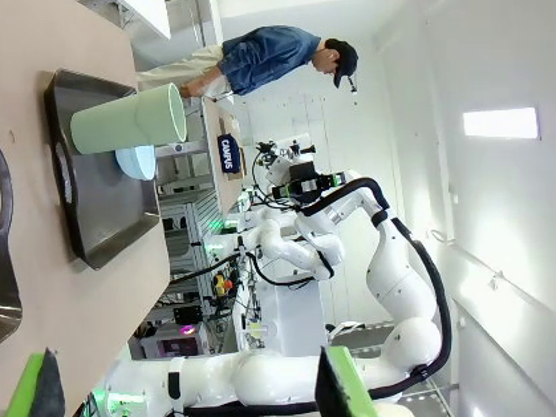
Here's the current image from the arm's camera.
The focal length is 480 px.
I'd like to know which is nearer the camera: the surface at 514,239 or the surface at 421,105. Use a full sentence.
In this photo, of the surface at 514,239 and the surface at 421,105, the one closer to the camera is the surface at 514,239.
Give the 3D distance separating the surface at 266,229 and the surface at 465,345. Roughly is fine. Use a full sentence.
The distance of the surface at 266,229 from the surface at 465,345 is about 2.5 meters.
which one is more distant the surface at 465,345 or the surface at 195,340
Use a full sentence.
Between the surface at 465,345 and the surface at 195,340, the greater distance from the camera belongs to the surface at 465,345.
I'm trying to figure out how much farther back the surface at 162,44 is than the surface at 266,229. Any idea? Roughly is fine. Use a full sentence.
Taking the surface at 266,229 as the reference, the surface at 162,44 is farther away by 1.3 meters.
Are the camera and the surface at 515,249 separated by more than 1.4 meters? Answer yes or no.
Yes
